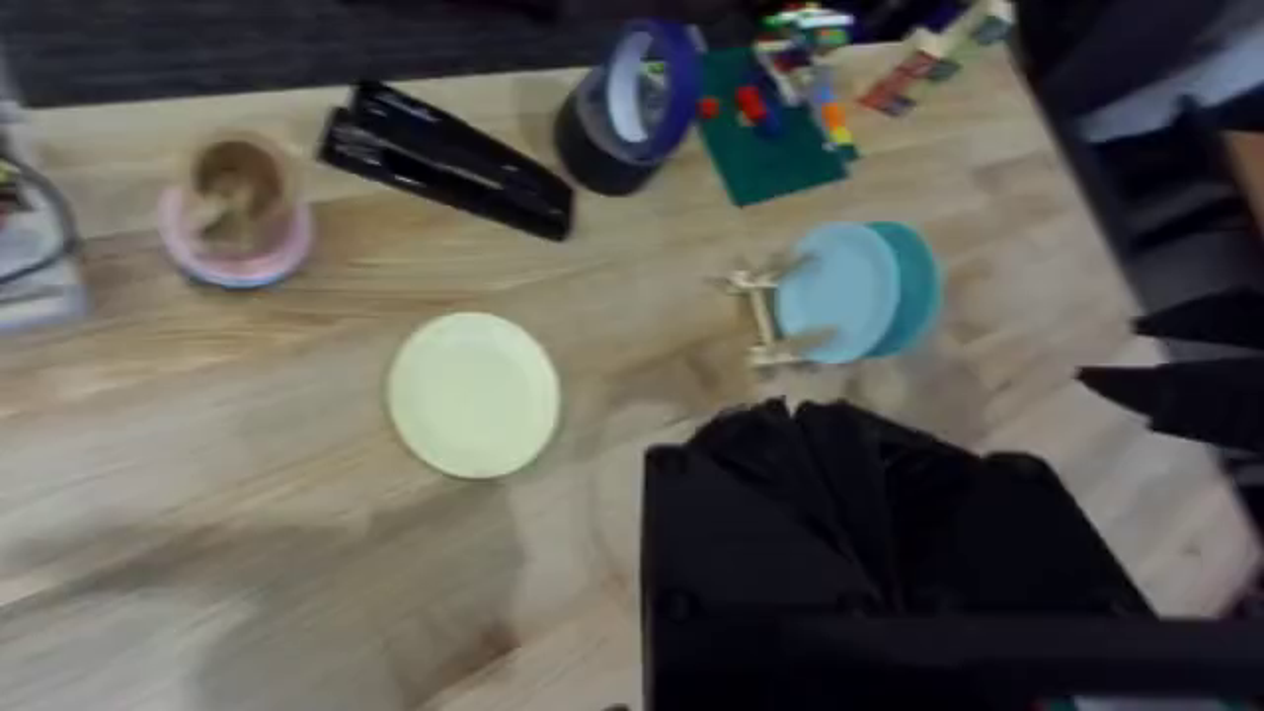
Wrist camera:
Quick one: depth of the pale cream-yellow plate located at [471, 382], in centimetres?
48.5 cm
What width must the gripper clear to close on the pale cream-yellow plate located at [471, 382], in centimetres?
11.6 cm
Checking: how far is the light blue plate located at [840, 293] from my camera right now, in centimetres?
57.4 cm
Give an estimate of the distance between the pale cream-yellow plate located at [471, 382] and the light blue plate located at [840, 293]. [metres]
0.297 m
